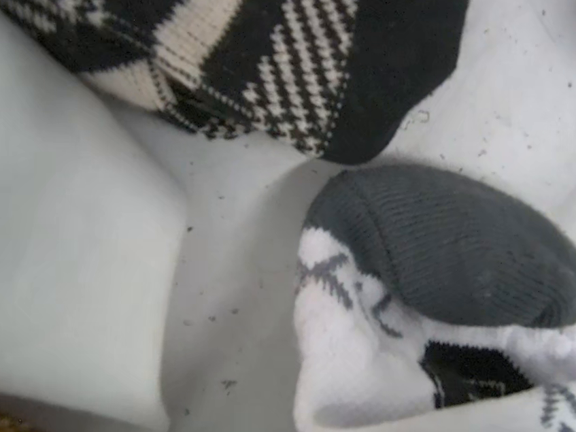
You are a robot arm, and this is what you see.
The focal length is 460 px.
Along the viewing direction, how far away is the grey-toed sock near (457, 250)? 9.7 centimetres from the camera.
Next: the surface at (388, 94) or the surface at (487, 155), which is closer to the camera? The surface at (388, 94) is in front.
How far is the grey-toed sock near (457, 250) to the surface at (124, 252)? About 7.1 centimetres, straight-line.
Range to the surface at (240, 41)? About 9.6 centimetres from the camera.
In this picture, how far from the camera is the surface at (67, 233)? It's about 9.9 centimetres away.
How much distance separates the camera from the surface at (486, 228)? It's 9.9 centimetres away.
